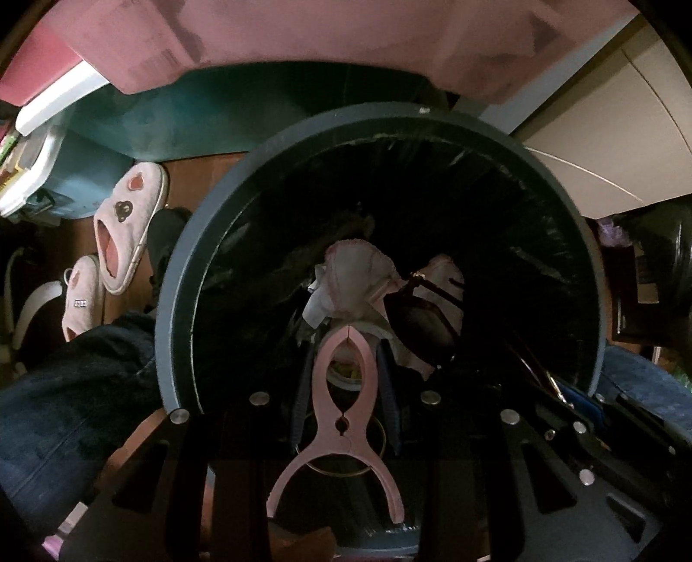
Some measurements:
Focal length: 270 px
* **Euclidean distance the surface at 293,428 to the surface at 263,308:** 14.5 centimeters
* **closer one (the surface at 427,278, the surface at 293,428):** the surface at 293,428
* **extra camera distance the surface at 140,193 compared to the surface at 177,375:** 25.5 centimeters
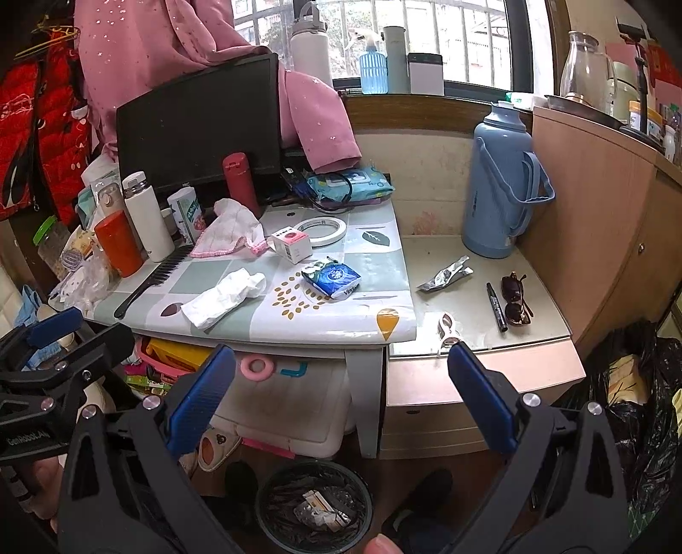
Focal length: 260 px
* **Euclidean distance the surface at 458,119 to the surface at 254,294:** 60.7 centimeters
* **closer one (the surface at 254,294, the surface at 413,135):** the surface at 254,294
